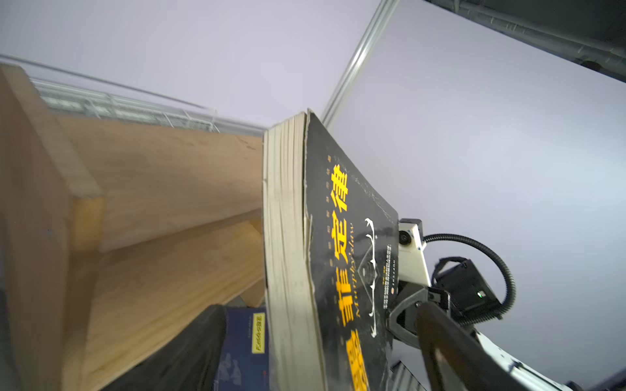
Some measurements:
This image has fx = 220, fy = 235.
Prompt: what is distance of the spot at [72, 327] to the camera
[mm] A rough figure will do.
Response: The spot at [72, 327] sits about 176mm away.

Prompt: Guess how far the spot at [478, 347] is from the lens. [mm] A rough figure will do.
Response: The camera is 69mm from the spot at [478, 347].

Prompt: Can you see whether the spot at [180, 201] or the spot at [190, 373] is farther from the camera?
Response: Looks like the spot at [180, 201].

